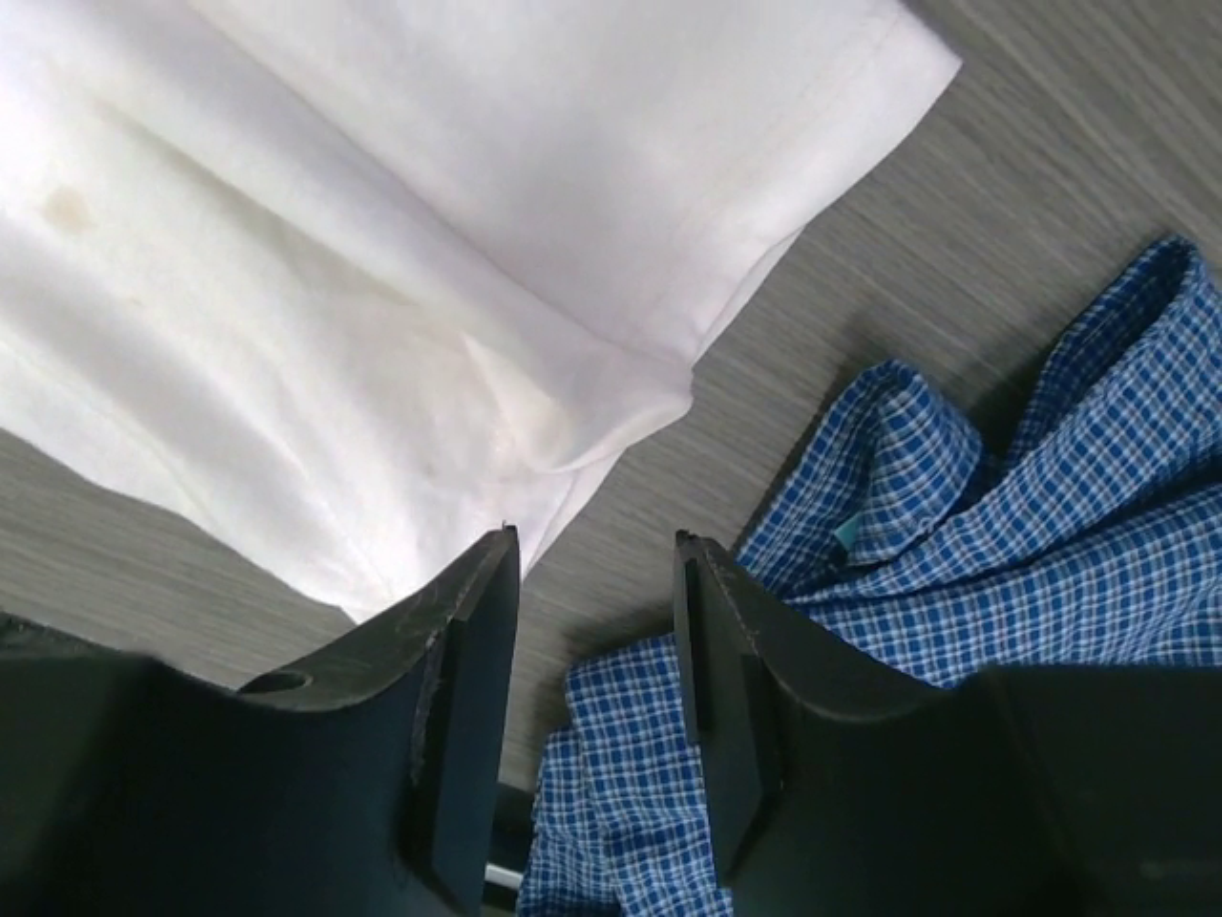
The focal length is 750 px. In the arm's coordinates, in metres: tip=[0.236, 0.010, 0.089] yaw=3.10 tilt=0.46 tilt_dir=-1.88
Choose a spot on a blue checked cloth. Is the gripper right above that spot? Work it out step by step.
Blue checked cloth: at (1072, 549)
Spot straight below the gripper: (577, 444)
Error right in the picture ~ 0.145 m
Error up in the picture ~ -0.035 m
Picture right, in the arm's axes = (cos(yaw), sin(yaw)) = (cos(3.10), sin(3.10)) = (-0.999, 0.042)
Picture up, in the arm's axes = (-sin(yaw), cos(yaw)) = (-0.042, -0.999)
Move = error right * picture right + error up * picture up = 0.145 * (-0.999, 0.042) + (-0.035) * (-0.042, -0.999) = (-0.143, 0.041) m
New position = tip + move = (0.236, 0.010) + (-0.143, 0.041) = (0.093, 0.051) m
Length of the move = sqrt((-0.143)**2 + 0.041**2) = 0.149 m
Lined up (within 0.02 m)? 0.149 >= 0.02, so no
